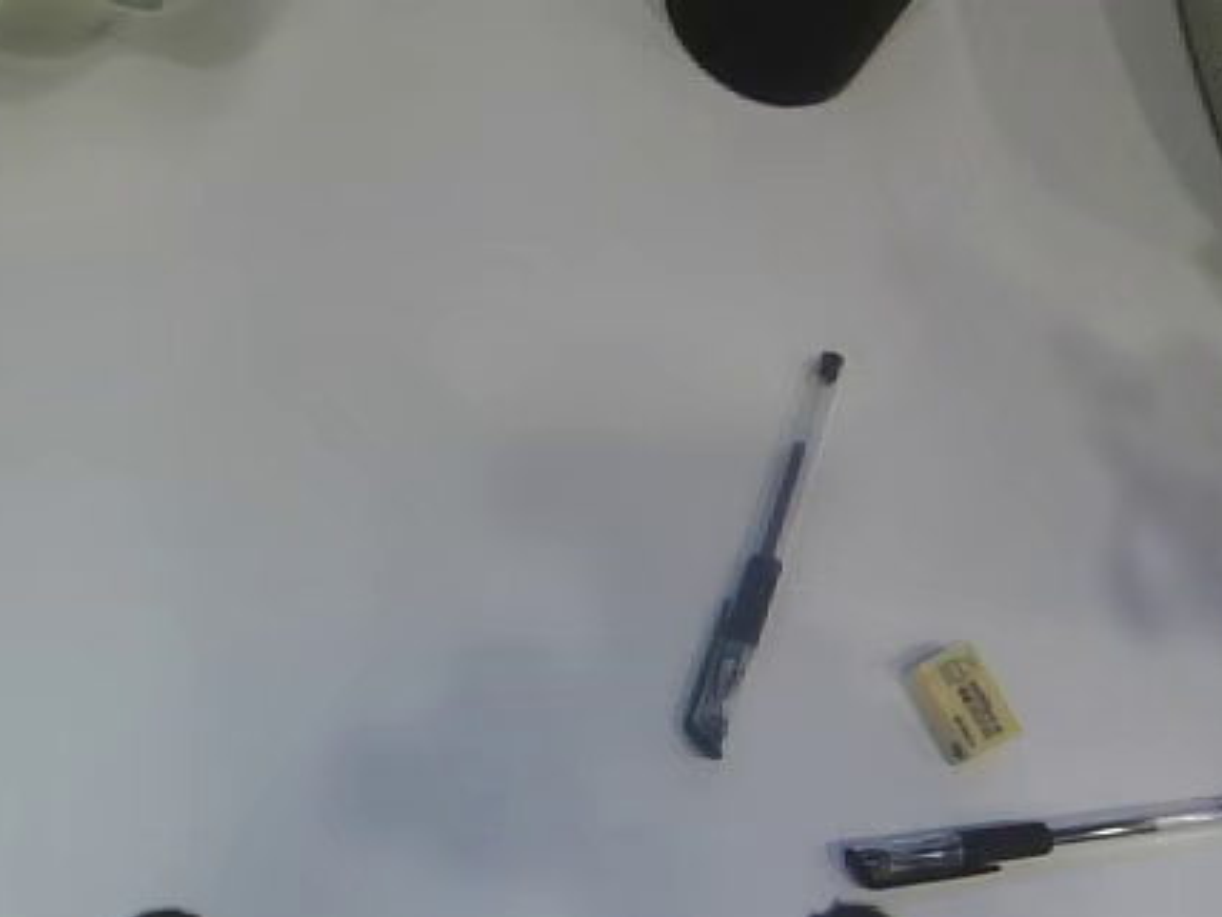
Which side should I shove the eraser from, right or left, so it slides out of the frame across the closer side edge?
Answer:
Left.
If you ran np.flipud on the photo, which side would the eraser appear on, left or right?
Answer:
Right.
